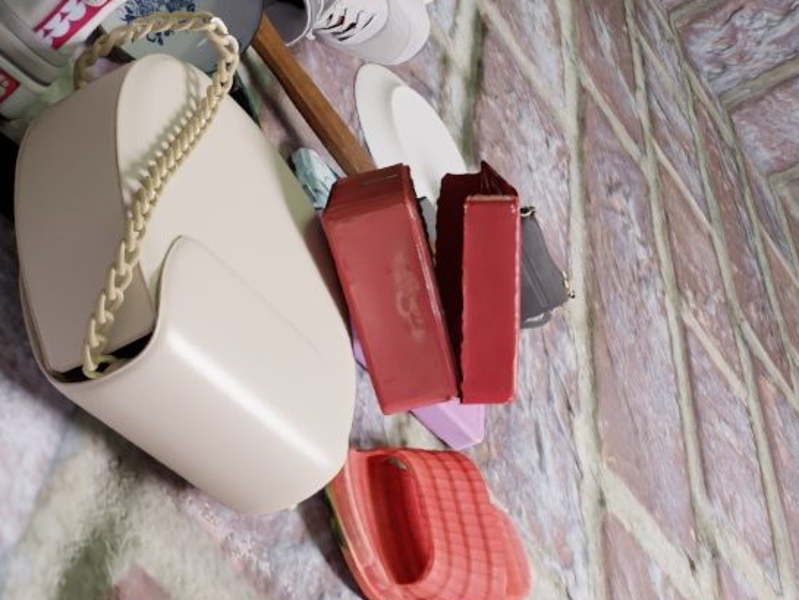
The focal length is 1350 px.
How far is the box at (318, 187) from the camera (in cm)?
95.5
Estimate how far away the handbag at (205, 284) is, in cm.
67.4
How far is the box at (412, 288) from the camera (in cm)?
79.8
